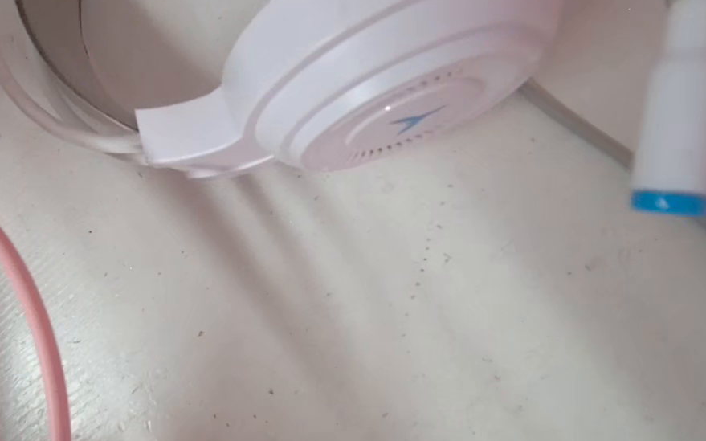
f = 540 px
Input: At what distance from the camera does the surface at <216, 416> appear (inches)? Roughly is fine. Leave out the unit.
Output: 9
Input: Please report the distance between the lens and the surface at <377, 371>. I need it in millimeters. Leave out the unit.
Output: 222
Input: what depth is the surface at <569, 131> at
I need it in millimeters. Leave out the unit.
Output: 230
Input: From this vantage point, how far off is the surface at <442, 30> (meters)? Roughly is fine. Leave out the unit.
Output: 0.14
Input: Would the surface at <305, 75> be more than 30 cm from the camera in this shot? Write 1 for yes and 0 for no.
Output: 0
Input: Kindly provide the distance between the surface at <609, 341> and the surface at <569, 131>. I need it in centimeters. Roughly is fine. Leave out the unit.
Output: 7
